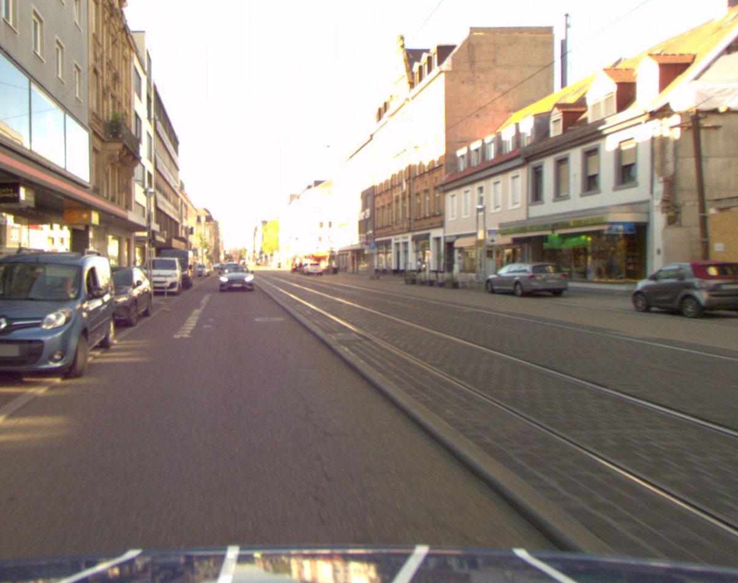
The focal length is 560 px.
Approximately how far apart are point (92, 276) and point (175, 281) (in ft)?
58.7

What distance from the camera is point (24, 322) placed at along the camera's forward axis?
6332mm

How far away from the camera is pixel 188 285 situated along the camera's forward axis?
31.9 m

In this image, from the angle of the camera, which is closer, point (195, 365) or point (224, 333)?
point (195, 365)

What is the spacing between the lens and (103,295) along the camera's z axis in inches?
338

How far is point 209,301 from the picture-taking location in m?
22.3

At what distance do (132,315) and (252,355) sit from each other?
15.6 feet

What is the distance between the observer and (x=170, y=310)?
731 inches

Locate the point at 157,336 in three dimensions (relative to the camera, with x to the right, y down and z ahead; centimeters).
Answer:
(-510, 107, 1206)

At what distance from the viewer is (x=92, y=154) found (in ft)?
75.1

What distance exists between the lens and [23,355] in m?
6.07

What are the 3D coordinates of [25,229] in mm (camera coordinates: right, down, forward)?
(-11020, -1919, 15290)

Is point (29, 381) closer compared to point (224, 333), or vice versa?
point (29, 381)

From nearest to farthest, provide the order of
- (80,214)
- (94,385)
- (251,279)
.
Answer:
(94,385) → (80,214) → (251,279)

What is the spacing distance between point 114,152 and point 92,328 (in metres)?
21.5

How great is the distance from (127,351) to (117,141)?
19779 mm

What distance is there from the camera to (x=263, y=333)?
1297 centimetres

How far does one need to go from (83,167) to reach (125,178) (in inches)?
368

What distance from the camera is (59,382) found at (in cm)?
661

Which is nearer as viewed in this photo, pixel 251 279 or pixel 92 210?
pixel 92 210

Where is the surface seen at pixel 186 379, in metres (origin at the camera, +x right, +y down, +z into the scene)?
(-2.78, 1.28, 7.64)

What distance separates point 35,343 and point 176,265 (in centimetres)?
2278

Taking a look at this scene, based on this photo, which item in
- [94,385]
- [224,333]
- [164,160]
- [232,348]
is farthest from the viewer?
[164,160]
